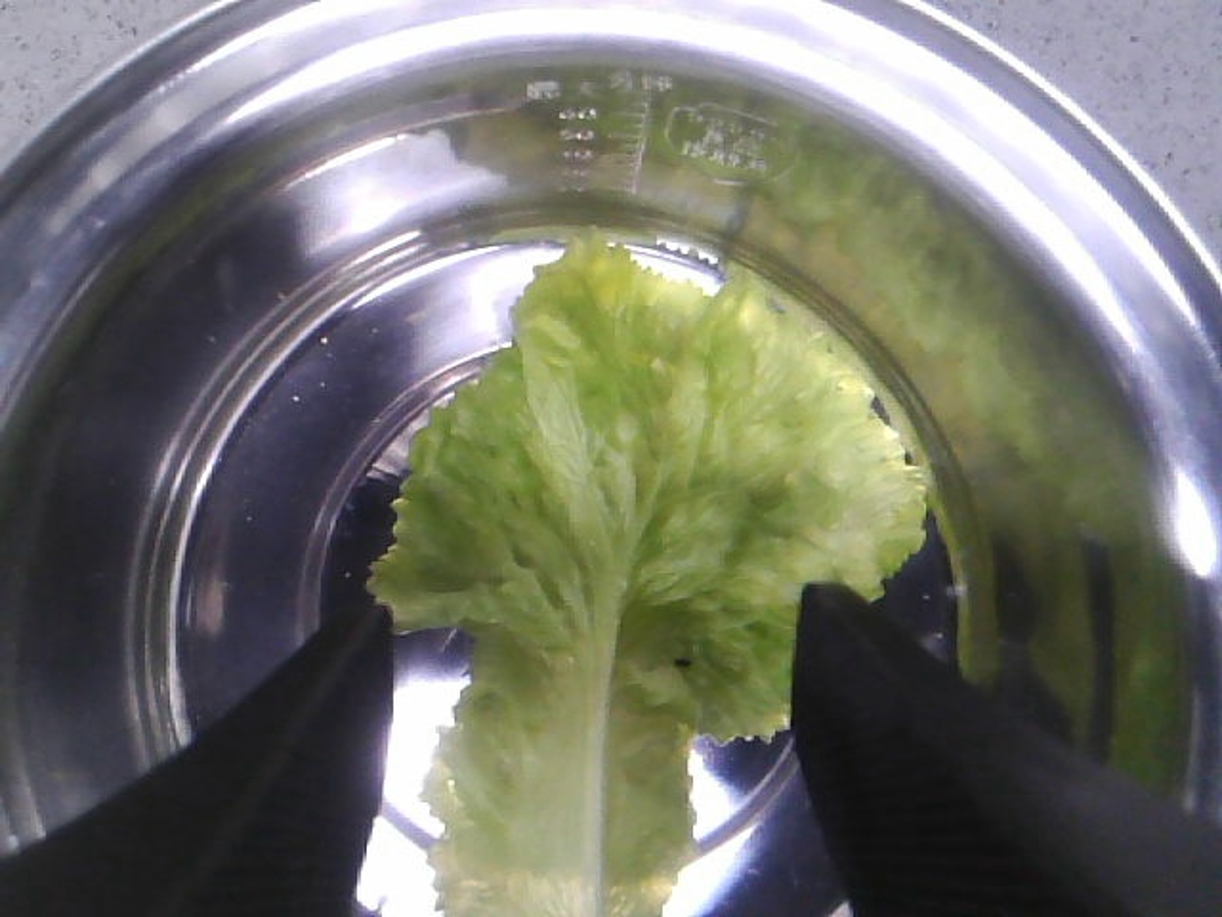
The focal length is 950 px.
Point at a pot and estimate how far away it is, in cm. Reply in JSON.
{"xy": [193, 287], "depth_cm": 17.6}
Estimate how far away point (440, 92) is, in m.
0.17
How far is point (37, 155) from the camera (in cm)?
16.2
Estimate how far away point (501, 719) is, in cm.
20.8
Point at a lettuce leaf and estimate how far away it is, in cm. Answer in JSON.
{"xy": [650, 480], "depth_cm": 22.3}
